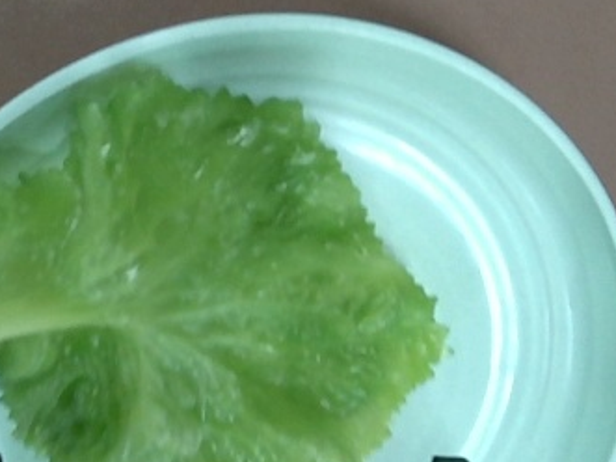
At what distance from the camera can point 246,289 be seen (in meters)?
0.156

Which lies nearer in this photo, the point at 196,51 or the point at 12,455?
the point at 196,51

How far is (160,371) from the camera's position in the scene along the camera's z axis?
0.153m

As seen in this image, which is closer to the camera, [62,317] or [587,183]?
[62,317]

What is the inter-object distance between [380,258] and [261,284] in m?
0.032

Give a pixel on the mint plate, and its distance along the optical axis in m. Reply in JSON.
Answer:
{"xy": [538, 310], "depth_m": 0.204}

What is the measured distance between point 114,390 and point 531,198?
11.5cm

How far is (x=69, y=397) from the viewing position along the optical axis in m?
0.155

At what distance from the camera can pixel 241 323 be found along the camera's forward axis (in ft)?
0.513

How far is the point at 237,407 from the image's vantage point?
158mm

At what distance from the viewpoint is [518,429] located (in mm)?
212

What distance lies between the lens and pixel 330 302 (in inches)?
6.49

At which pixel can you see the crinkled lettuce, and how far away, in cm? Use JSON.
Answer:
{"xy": [201, 326], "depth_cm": 15.3}

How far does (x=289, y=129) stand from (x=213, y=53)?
0.081 feet

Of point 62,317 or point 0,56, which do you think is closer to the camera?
point 62,317

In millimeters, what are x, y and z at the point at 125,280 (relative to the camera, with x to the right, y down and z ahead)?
(-38, 10, 148)

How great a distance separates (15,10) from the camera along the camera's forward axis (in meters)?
0.164

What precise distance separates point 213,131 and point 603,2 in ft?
0.373

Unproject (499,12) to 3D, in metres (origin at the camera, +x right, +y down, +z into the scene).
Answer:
(0.050, -0.057, 0.191)
